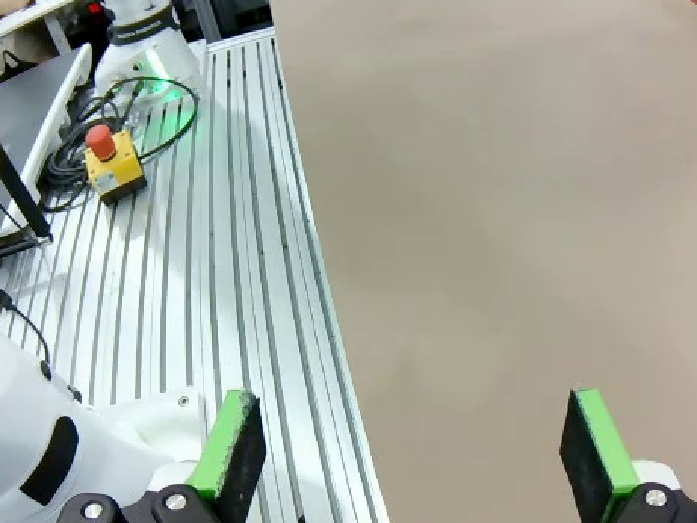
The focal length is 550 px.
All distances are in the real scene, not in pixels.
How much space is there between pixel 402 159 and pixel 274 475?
0.30m

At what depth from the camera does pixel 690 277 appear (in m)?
0.33

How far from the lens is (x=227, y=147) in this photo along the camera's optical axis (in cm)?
79.4

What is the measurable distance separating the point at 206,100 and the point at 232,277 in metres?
0.43

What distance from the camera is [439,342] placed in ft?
1.12

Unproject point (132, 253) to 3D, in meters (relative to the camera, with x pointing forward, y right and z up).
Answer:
(0.677, -0.282, 0.011)

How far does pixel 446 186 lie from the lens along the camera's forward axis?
1.431 ft

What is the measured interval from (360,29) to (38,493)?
616 mm

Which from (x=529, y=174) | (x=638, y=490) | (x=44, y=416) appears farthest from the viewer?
(x=529, y=174)

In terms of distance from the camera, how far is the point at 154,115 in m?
0.90

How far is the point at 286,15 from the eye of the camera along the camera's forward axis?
73.7cm

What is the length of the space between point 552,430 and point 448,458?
0.06 metres

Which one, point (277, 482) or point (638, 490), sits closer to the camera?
point (638, 490)

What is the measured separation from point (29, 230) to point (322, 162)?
0.52m

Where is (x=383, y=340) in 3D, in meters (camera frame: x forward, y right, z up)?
(0.349, 0.022, -0.051)

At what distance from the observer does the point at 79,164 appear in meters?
0.84

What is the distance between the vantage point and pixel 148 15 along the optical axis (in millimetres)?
849

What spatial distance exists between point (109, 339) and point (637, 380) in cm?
53.6

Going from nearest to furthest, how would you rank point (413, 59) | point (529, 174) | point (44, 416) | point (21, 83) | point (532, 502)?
point (532, 502), point (44, 416), point (529, 174), point (413, 59), point (21, 83)

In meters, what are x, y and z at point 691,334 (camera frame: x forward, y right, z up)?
(0.304, 0.221, -0.048)

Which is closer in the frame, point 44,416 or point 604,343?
point 44,416

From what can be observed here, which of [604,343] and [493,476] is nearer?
[493,476]

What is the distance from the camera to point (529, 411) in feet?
0.98
